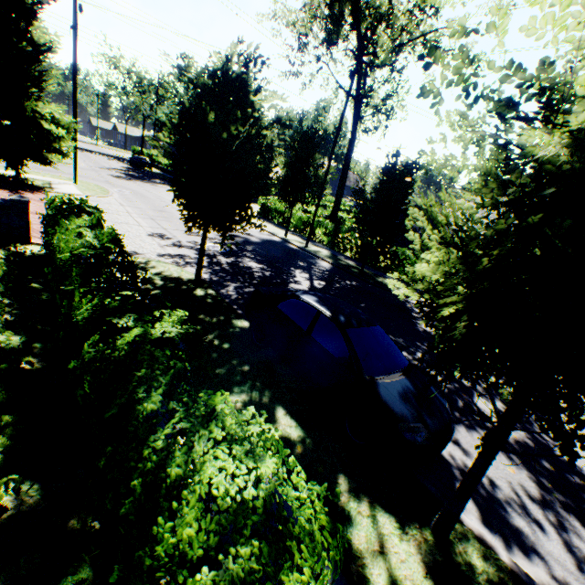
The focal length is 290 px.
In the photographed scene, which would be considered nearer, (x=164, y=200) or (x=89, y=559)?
(x=89, y=559)

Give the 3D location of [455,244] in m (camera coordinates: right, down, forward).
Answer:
(1.36, -0.40, 2.44)

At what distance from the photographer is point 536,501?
4.91 meters

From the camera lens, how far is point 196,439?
2.38 meters

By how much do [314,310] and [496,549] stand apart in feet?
14.1

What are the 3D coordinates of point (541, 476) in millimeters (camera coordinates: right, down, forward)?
(4660, 3446, 5473)

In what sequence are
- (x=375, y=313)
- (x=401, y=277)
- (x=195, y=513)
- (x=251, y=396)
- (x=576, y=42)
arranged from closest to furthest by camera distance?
(x=195, y=513), (x=576, y=42), (x=251, y=396), (x=375, y=313), (x=401, y=277)

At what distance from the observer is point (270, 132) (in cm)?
734

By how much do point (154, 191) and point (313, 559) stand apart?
28.9 metres

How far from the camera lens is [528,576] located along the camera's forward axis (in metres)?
3.65

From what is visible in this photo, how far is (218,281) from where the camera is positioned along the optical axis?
10289 millimetres

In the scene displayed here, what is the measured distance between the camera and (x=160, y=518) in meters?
1.89

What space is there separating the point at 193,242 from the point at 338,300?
31.6 feet

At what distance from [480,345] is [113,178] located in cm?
3193

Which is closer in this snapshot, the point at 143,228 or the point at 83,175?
the point at 143,228

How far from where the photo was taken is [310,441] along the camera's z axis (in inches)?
185

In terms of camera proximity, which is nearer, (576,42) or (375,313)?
(576,42)

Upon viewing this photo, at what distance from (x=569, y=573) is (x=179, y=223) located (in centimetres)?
1831

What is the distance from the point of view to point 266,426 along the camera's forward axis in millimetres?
2795

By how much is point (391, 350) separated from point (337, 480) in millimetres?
2580

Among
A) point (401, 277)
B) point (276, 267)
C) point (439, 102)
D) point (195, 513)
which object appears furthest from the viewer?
point (401, 277)

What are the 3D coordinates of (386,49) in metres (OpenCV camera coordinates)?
(5.83, -15.09, 18.19)

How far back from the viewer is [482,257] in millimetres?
2434
